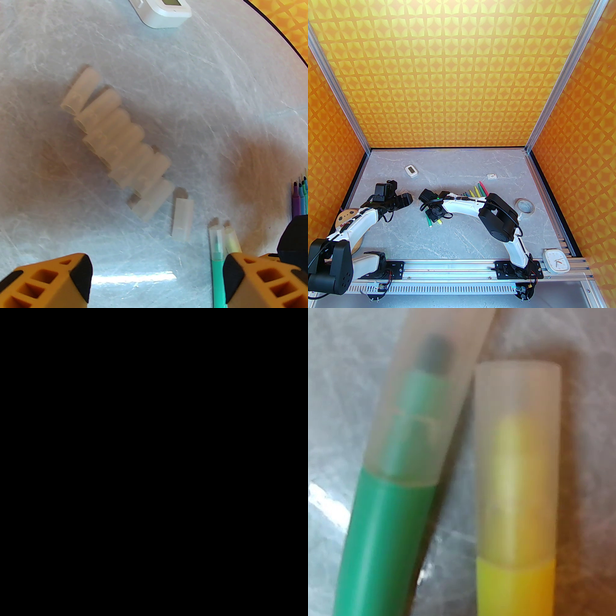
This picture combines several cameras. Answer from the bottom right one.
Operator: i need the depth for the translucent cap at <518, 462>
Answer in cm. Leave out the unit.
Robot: 7.2
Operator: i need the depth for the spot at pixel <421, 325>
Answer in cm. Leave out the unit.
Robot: 8.1
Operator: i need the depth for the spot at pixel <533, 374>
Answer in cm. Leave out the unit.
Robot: 7.1
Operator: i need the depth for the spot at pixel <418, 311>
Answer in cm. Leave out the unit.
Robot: 8.1
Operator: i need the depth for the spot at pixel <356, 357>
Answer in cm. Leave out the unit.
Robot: 8.4
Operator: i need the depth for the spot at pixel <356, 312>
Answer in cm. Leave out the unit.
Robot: 8.3
